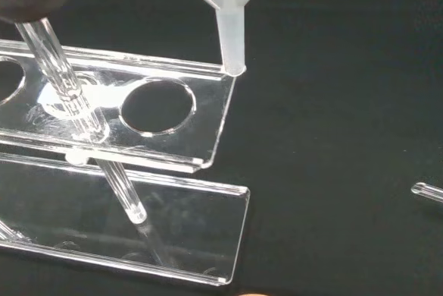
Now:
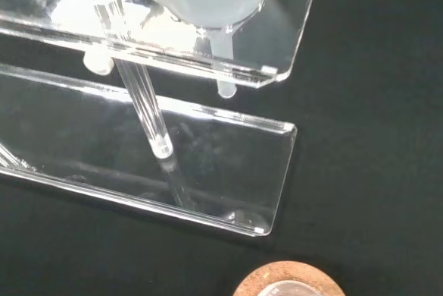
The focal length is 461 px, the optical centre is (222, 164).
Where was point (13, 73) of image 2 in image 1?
[9, 159]
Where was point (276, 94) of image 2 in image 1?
[232, 163]
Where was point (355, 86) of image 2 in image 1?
[295, 154]
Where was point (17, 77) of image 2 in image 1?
[12, 162]
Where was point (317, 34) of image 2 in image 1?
[262, 114]
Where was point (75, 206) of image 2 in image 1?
[65, 269]
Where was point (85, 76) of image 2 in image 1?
hidden
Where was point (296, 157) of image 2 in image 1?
[250, 214]
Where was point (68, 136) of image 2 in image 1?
[58, 209]
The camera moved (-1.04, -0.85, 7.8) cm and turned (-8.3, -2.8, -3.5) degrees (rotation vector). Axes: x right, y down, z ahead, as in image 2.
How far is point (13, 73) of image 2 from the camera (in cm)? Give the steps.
Same point in image 1: (9, 159)
Lens distortion: small
With the camera's turn undone = (9, 159) rotated by (8.3, 2.8, 3.5) degrees = (36, 80)
Disparity in x = 36 - 13 = 23 px
Pixels from centre = 36 - 222 = -186 px
Depth = (focal length * move right - pixels from centre * move ahead) / disparity = (461 * (-1.04) - (-186) * 7.8) / 23 = (-479.44 - (-1450.8)) / 23 = 971.36 / 23 = 42.2 cm
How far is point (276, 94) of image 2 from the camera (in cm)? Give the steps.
Same point in image 1: (232, 163)
Lens distortion: small
With the camera's turn undone = (232, 163) rotated by (8.3, 2.8, 3.5) degrees = (257, 97)
Disparity in x = 257 - 276 = -19 px
Pixels from centre = 257 - 222 = 35 px
Depth = (focal length * move right - pixels from centre * move ahead) / disparity = (461 * (-1.04) - 35 * 7.8) / (-19) = (-479.44 - 273) / (-19) = -752.44 / (-19) = 39.6 cm
